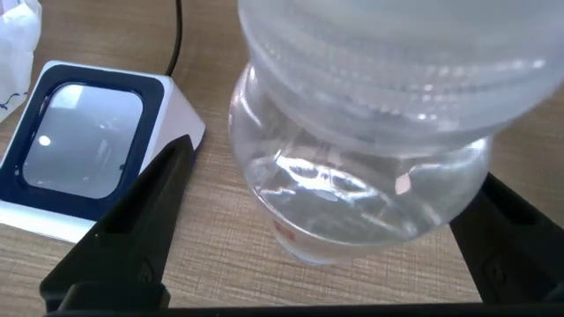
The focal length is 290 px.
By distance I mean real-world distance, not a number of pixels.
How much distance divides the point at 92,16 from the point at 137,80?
0.650 feet

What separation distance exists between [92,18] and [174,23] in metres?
0.09

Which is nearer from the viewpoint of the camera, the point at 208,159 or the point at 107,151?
the point at 107,151

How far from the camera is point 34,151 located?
172 mm

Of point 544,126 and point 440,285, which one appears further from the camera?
point 544,126

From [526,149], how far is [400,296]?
0.497 ft

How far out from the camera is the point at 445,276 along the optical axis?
0.613ft

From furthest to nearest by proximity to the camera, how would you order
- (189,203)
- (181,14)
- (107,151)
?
(181,14), (189,203), (107,151)

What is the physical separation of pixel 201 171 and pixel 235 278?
0.09 m

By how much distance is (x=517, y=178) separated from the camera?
0.690 feet

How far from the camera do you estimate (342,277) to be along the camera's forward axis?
190 millimetres

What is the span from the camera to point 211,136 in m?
0.24

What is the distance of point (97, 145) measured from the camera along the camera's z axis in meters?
0.17

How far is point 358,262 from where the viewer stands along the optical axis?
0.19m

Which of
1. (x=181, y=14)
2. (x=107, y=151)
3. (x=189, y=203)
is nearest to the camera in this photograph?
(x=107, y=151)

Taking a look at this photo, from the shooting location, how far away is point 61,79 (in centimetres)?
18.1

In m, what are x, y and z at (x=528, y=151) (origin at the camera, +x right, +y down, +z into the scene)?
(0.189, -0.004, 0.218)

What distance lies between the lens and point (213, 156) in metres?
0.23

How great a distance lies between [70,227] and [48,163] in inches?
1.74

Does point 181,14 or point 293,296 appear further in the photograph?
point 181,14

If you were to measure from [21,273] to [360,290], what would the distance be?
9.21 inches

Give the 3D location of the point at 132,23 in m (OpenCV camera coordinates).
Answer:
(-0.156, -0.140, 0.299)

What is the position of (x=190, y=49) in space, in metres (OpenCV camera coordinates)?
(-0.089, -0.105, 0.281)
